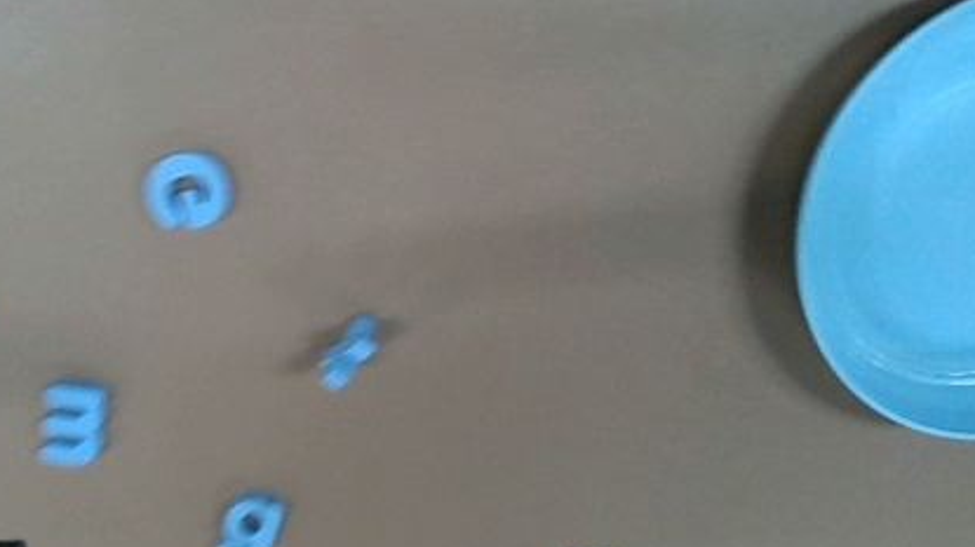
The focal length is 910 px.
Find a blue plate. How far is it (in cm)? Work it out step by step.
Location: (950, 198)
Edges: (947, 10), (947, 435)
Size in the image = 435 - 10 = 425 px
True size ~ 18.4 cm
Distance from the camera = focal length * true size / size in the image = 910 * 18.4 / 425 = 39.4 cm
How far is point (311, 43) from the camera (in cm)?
36.6
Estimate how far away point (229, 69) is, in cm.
36.7
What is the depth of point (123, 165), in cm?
37.5
